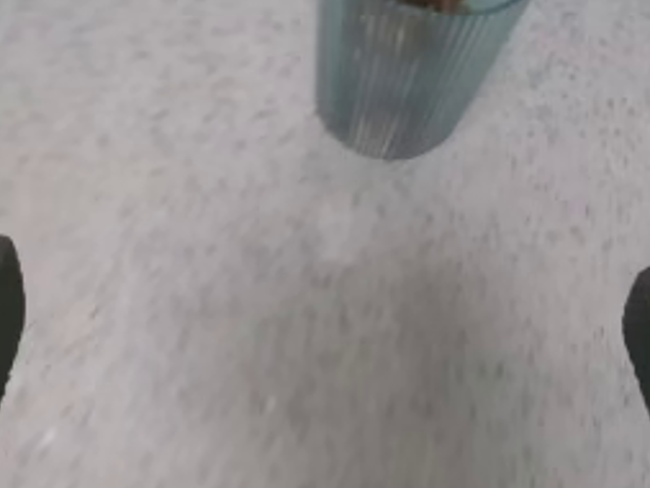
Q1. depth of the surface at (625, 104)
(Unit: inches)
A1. 16.9 in

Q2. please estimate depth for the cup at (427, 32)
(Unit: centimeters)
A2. 31.2 cm

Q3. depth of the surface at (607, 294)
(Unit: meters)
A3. 0.382 m

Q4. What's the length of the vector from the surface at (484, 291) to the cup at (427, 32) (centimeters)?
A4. 12.1 cm

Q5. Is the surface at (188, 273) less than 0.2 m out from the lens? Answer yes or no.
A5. no

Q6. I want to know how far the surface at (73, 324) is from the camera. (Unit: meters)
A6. 0.349 m

